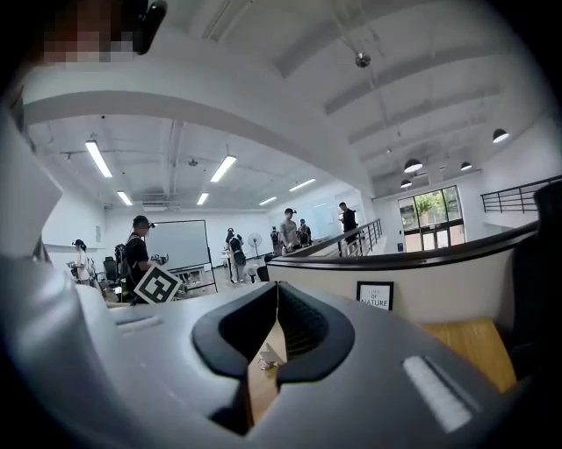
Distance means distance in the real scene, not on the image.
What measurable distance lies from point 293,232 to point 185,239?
2.294 m

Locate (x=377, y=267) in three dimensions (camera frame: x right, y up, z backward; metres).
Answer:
(0.401, -0.199, -0.459)

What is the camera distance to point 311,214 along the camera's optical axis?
18.555 feet

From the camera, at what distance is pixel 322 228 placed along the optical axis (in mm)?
5345

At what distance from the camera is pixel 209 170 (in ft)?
13.091

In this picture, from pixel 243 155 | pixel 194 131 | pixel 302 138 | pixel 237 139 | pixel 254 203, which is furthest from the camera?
pixel 254 203

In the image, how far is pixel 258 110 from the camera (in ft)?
3.555

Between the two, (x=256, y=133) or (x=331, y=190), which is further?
(x=331, y=190)

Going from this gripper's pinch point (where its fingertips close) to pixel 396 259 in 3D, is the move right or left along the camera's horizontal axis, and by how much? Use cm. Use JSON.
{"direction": "right", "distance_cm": 49.9}

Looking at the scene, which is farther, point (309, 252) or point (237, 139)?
point (237, 139)

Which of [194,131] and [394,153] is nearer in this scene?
[194,131]

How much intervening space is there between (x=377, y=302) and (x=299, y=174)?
5.443m

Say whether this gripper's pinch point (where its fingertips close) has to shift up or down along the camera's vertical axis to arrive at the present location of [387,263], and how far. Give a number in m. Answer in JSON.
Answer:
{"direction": "down", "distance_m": 0.131}

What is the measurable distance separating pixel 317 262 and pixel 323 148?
6.734ft

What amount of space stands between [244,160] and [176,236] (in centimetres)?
296.9

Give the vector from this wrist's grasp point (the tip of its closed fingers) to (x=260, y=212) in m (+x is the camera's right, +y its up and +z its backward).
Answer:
(-1.031, 0.394, -6.711)

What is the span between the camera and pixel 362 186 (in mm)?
3942

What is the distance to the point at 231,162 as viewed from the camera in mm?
2598

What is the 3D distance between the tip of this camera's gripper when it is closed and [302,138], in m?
1.882

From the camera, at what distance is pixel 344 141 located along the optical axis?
339.7cm

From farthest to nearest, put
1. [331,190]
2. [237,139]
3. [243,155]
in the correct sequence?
[331,190] → [243,155] → [237,139]

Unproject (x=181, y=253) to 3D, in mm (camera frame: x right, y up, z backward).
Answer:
(-1913, -673, -2169)

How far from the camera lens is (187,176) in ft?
12.751

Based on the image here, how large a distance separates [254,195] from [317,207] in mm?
3188

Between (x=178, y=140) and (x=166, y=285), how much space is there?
346.4 centimetres

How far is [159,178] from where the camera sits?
332.5 cm

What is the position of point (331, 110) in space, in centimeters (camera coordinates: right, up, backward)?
(117.8, 251.7, -242.2)
